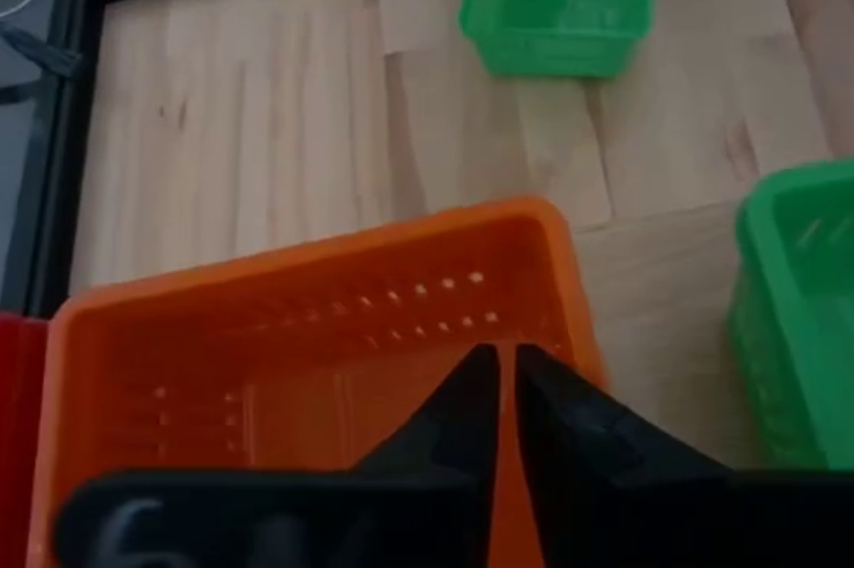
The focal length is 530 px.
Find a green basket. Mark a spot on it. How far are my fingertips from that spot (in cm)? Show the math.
Where the fingertips would meet: pixel (514, 372), depth ≈ 11.0 cm
Green basket: pixel (551, 33), depth ≈ 31.4 cm
Forward = object depth − fingertip depth = 31.4 − 11.0 = 20.4 cm
Right of the fingertips ≈ 4.1 cm
Down from the fingertips ≈ -16.7 cm
Straight-line distance = √(forward² + right² + down²) = √(20.4² + 4.1² + (-16.7)²) = 26.7 cm
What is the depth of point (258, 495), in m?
0.034
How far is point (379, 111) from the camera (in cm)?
37.5
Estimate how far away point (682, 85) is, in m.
0.345
